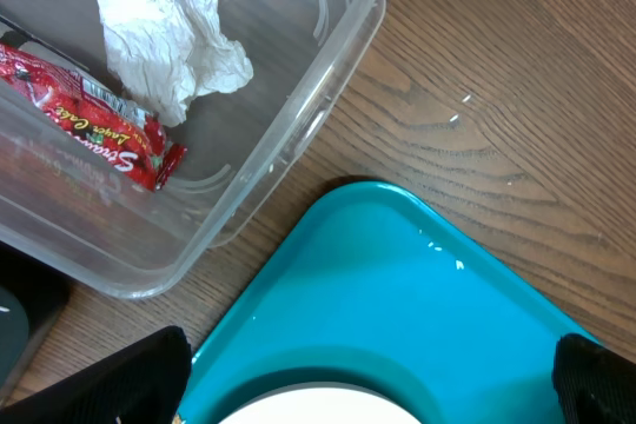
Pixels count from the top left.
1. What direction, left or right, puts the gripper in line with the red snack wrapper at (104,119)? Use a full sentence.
Relative to the gripper, the red snack wrapper at (104,119) is on the left.
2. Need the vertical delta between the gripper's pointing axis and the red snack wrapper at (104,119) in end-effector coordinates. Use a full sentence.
Aligning the fingers with the red snack wrapper at (104,119), as seen in the wrist camera, takes a vertical move of 1.2 inches up.
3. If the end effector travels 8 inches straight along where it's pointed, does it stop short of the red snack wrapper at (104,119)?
No
